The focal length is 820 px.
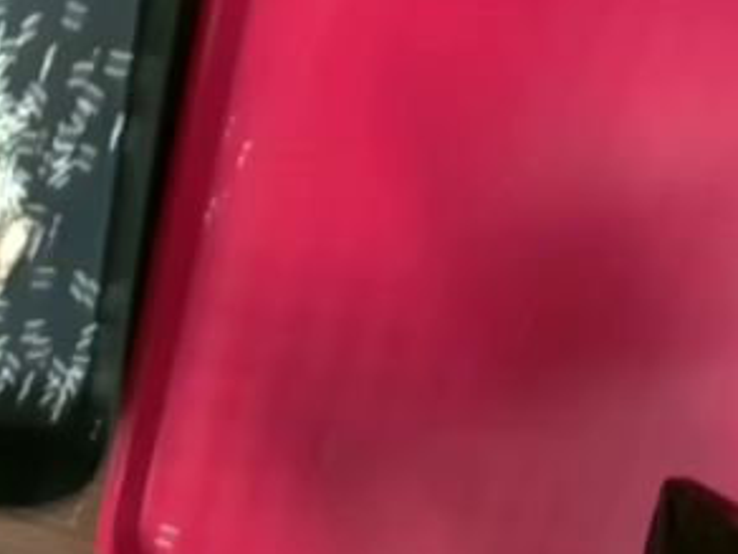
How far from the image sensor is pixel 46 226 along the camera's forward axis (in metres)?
0.245

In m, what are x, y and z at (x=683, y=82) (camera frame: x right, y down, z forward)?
(0.103, -0.065, 0.284)

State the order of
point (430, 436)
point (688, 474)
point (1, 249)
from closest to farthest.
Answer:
point (1, 249), point (430, 436), point (688, 474)

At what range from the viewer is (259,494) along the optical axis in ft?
0.960

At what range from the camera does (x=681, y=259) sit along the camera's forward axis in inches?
11.98

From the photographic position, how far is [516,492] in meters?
0.318

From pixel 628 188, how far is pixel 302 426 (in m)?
0.138

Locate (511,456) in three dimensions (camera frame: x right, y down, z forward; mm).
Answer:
(51, 65, 313)

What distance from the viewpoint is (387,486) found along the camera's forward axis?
30.4cm

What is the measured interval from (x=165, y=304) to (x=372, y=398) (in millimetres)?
80

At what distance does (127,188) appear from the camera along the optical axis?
24.6 cm

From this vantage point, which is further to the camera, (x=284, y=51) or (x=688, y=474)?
(x=688, y=474)

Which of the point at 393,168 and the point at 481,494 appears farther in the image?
the point at 481,494

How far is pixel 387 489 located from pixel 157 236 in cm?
12.6

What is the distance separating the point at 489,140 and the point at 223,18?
0.311ft

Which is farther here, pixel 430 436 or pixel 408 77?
pixel 430 436

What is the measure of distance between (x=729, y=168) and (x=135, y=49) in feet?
0.669

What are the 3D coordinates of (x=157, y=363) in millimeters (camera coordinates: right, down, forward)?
(-70, 28, 267)

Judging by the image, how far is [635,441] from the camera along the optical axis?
12.75 inches

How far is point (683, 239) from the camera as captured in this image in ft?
0.991

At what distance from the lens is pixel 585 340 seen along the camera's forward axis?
0.305 m

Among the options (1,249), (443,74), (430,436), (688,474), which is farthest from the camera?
(688,474)

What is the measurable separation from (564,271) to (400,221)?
0.204 feet
